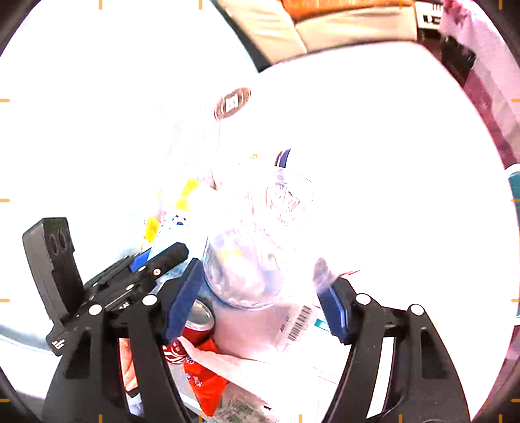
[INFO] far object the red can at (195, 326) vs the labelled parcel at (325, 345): red can
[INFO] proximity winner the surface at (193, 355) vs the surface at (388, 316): surface at (388, 316)
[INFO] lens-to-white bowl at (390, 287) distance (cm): 14
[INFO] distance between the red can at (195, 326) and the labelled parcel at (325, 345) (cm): 14
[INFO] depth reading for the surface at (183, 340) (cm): 17
